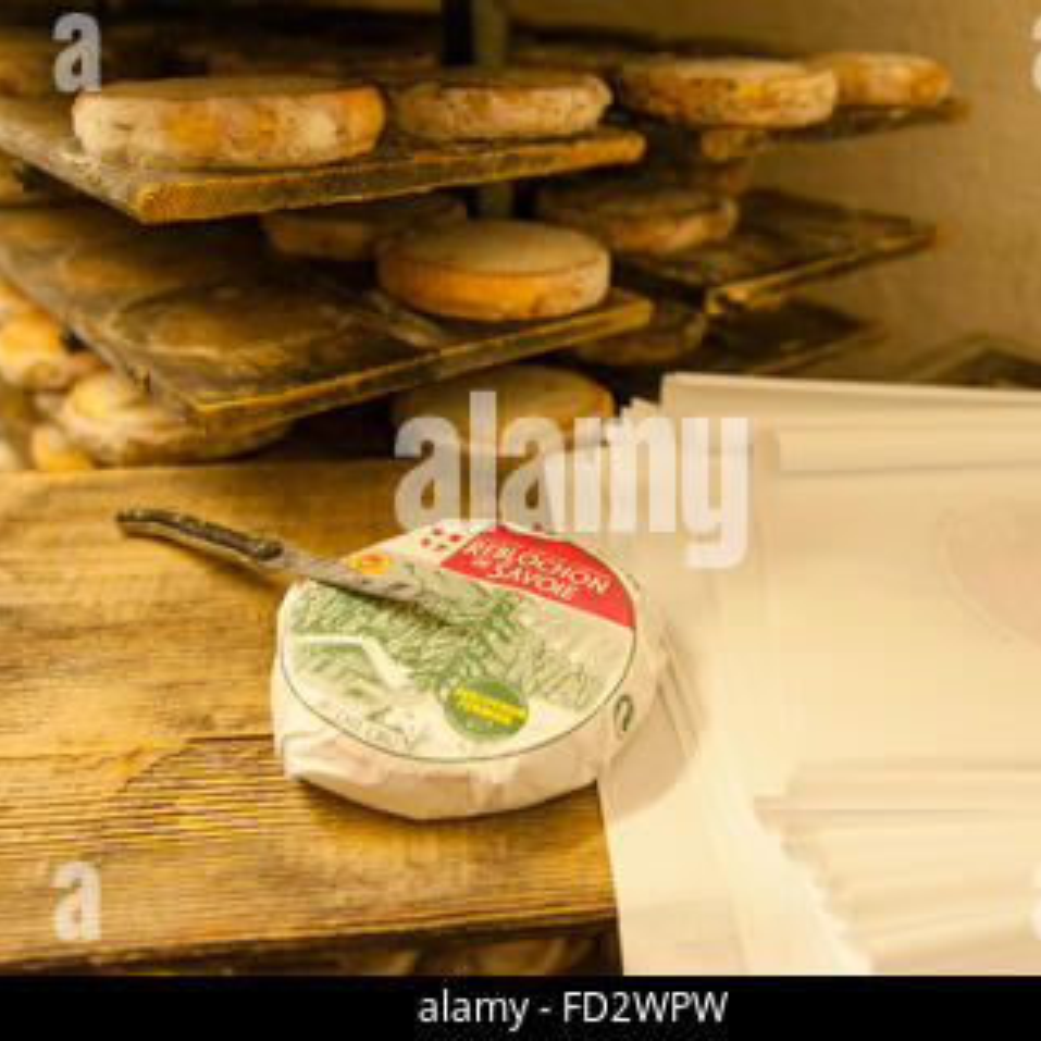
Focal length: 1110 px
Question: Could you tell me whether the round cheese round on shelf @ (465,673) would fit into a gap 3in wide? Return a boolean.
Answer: False

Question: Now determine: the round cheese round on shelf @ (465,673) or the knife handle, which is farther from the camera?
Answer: The knife handle

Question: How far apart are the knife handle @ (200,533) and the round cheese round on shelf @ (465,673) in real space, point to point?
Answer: 6.6in

